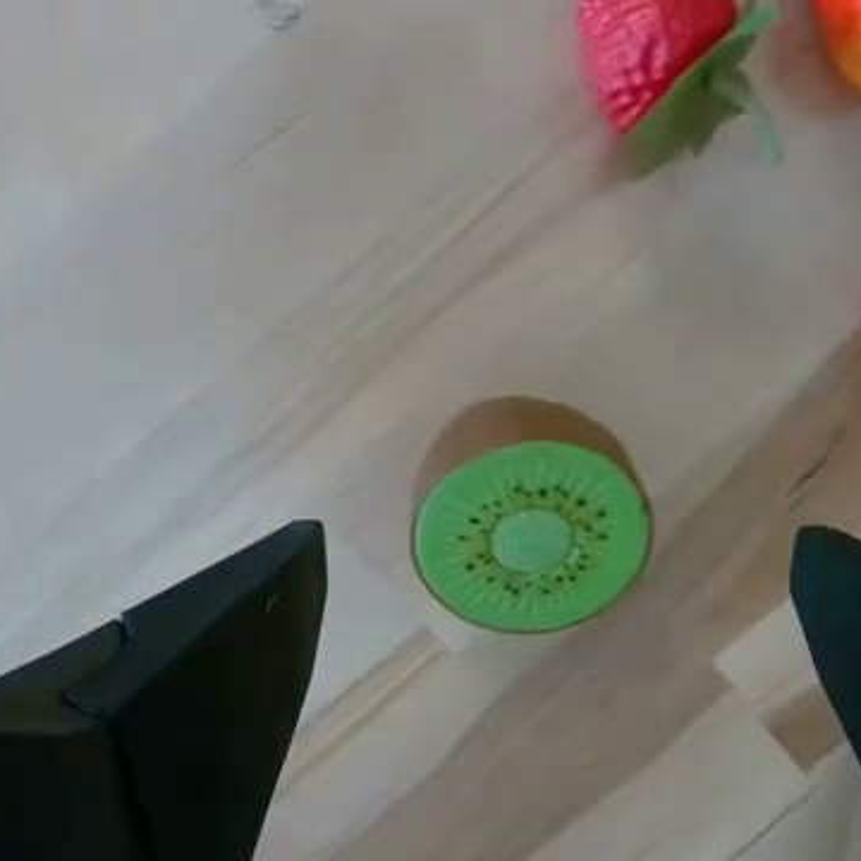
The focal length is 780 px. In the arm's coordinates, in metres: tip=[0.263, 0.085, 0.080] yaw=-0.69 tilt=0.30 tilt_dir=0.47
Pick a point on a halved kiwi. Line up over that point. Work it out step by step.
Halved kiwi: at (532, 539)
Where the gripper would land: (513, 518)
Gap right in the image ≈ 0.004 m
Gap up in the image ≈ -0.005 m
Image right, in the arm's axes = (cos(yaw), sin(yaw)) = (cos(-0.69), sin(-0.69)) = (0.771, -0.637)
Image up, in the arm's axes = (-sin(yaw), cos(yaw)) = (0.637, 0.771)
Move = gap right * image right + gap up * image up = 0.004 * (0.771, -0.637) + (-0.005) * (0.637, 0.771) = (0.000, -0.006) m
Target = tip + move = (0.263, 0.085) + (0.000, -0.006) = (0.263, 0.079) m
Distance to move = sqrt(0.000^2 + (-0.006)^2) = 0.006 m
Lined up before moving (within 0.02 m)? 0.006 < 0.02, so yes
